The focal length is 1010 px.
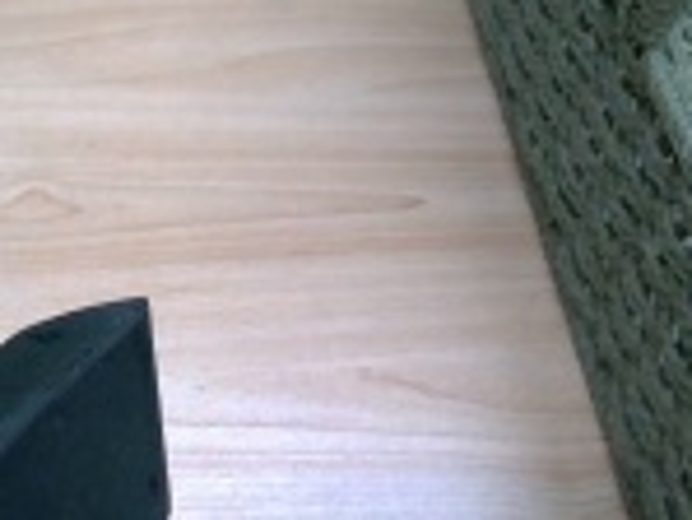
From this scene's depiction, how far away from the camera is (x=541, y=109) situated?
0.937ft

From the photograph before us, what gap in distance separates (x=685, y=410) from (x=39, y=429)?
0.527 ft

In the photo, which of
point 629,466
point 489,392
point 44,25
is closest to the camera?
point 629,466

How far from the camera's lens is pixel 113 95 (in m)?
0.303

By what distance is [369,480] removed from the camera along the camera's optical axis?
232mm

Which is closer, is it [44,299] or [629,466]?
[629,466]

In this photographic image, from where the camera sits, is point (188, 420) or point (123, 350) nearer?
point (123, 350)

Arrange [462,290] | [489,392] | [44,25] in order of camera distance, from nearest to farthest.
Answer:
[489,392] < [462,290] < [44,25]

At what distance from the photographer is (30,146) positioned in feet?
0.939

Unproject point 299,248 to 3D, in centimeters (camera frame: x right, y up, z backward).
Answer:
(-1.2, 0.3, -27.4)

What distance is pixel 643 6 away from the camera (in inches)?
8.91

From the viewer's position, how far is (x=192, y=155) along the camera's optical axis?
291 mm

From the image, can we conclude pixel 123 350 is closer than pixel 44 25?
Yes

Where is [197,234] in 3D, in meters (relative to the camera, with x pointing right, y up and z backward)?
(-0.038, 0.007, -0.273)

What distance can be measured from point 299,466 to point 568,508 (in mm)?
64

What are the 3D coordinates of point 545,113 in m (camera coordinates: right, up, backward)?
(0.057, 0.041, -0.284)

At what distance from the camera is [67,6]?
325 mm

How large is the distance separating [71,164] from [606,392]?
15.4cm

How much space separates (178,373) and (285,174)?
0.073 m

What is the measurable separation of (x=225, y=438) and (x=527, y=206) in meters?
0.114

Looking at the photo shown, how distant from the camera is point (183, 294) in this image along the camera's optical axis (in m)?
0.260

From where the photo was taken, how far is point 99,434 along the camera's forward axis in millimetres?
88

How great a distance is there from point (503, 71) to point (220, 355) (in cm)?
13.2
